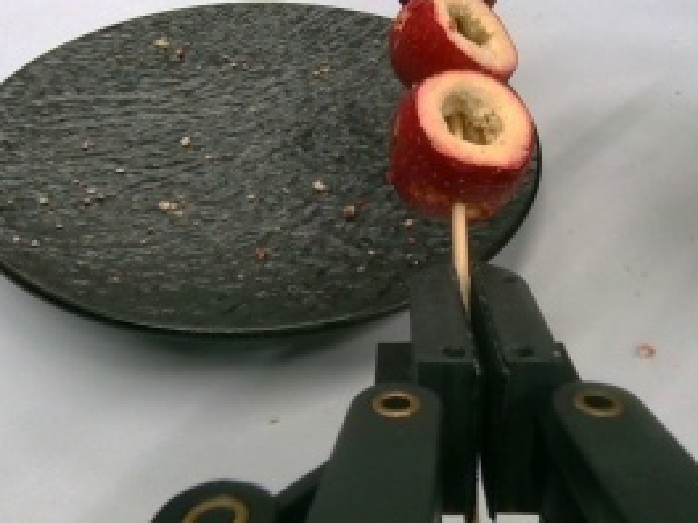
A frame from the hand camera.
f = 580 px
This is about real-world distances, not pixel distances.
Input: Calculate the distance from point 688,154 to point 347,231.
Output: They're about 173 mm apart.
Input: Is the distance from the camera to point 35,513 smaller than the distance from the camera to point 654,51?
Output: yes
Input: Which sits further from the lens, point 96,231 or point 688,154?
Output: Point 688,154 is the farther one.
Input: Which of these two is further from the camera: point 511,484, point 347,231?
Output: Point 347,231 is deeper.
